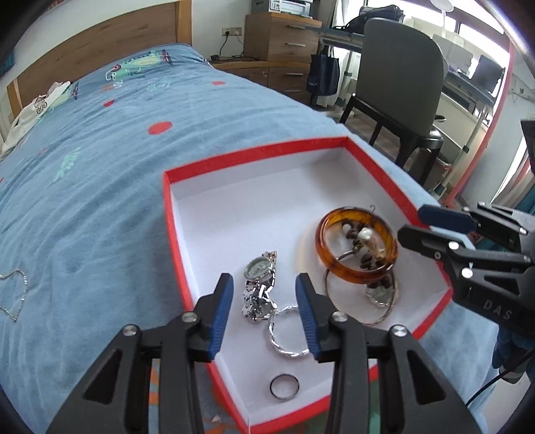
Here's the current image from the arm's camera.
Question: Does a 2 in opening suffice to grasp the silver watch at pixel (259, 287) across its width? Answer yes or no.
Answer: Yes.

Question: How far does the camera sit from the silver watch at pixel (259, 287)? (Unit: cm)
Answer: About 14.1 cm.

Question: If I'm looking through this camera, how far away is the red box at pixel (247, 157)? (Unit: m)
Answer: About 0.187 m.

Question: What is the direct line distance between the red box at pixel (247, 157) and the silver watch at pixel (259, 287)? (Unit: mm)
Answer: About 119 mm.

